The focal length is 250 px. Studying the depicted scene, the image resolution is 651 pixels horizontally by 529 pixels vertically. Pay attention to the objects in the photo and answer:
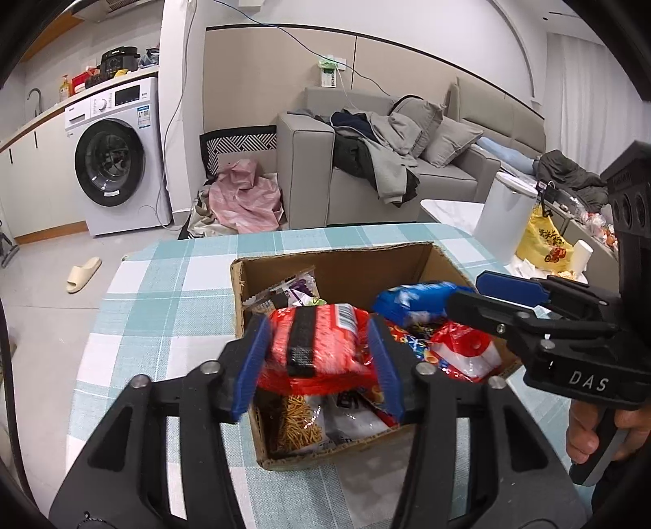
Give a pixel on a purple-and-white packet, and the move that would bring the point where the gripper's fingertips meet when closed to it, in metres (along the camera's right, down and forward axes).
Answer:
(299, 287), offset (-0.017, -0.007, 0.084)

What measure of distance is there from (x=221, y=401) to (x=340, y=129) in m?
1.430

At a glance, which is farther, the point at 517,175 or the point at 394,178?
the point at 517,175

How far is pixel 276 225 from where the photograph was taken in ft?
4.245

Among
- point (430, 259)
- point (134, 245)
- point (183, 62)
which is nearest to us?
point (430, 259)

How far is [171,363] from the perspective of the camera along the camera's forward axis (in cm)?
24.1

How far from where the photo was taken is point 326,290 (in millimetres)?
262

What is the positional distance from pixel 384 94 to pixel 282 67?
0.865 metres

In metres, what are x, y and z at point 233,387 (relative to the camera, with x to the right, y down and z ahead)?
(-0.027, 0.042, 0.067)

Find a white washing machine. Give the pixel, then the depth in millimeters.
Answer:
(118, 159), 1050 millimeters

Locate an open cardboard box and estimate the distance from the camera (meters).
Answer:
(244, 281), 0.213 meters

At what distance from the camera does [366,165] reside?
1.129 meters

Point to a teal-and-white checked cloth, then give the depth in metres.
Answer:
(171,301), 0.317 metres

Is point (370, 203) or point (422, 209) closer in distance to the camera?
point (422, 209)

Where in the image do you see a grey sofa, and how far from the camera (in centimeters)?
(309, 171), 111.1 centimeters

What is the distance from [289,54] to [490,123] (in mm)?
2274

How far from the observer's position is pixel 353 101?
164.3 cm

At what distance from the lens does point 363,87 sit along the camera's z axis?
5.680 feet

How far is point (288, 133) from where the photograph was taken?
3.704ft

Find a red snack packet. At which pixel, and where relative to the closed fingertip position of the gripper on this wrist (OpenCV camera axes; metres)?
(322, 346), offset (0.001, 0.005, -0.025)

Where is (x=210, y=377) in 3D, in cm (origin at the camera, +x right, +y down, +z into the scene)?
(-3.5, 3.9, 6.7)

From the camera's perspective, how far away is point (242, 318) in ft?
0.581

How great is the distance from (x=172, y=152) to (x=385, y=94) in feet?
5.664
